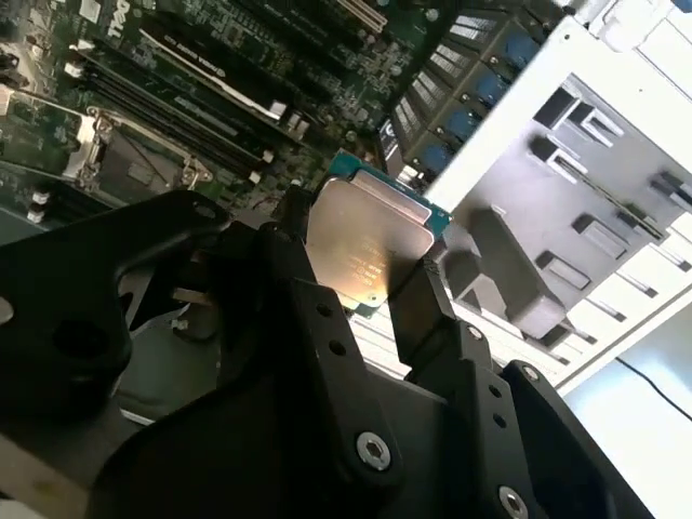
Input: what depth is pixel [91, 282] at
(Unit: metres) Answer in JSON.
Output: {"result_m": 0.07}
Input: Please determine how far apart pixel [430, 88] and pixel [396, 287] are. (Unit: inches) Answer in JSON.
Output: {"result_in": 6}
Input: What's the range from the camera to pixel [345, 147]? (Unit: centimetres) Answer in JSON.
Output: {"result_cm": 34}
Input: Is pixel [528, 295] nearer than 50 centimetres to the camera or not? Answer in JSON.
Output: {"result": true}
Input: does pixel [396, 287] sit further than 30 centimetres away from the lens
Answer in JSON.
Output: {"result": false}
